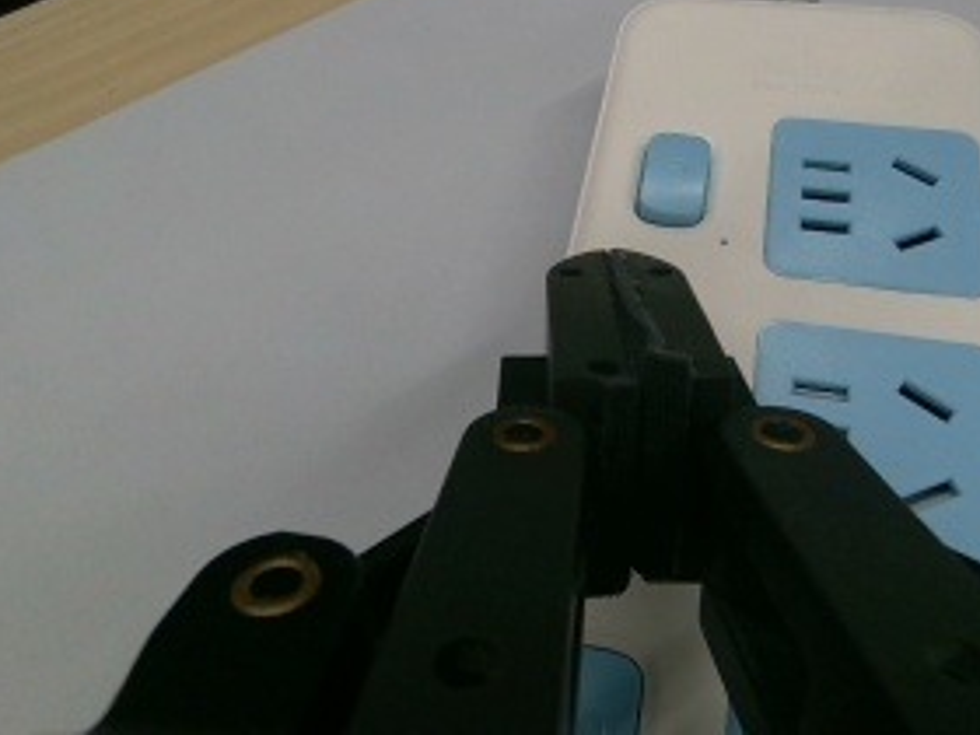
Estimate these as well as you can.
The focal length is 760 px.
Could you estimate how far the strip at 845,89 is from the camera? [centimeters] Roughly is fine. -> It's about 14 centimeters away.
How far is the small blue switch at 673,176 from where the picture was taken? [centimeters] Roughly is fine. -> 13 centimeters.
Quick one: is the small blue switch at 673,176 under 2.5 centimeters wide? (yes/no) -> Yes.
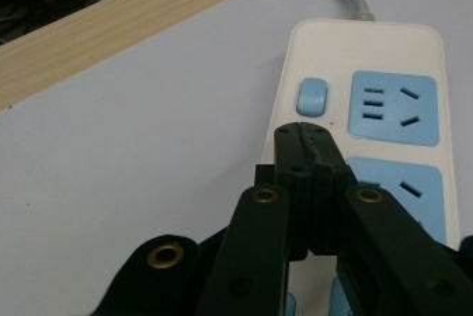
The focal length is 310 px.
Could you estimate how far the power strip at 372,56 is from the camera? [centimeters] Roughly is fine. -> It's about 14 centimeters away.
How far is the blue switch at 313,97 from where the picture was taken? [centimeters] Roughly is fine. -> 13 centimeters.
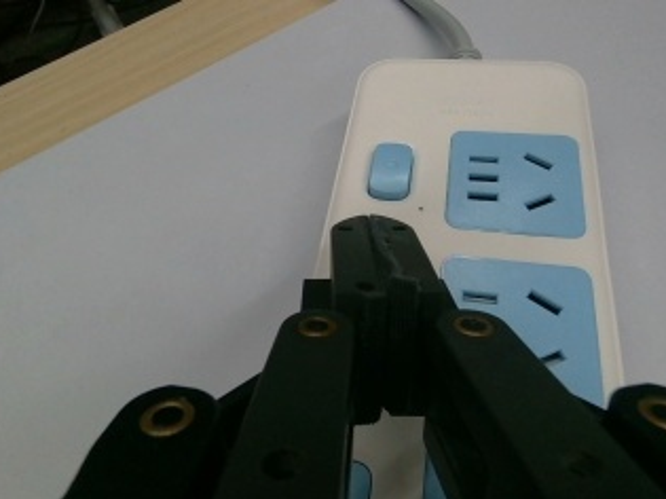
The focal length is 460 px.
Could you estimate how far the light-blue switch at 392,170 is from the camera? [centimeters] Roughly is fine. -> It's about 13 centimeters away.
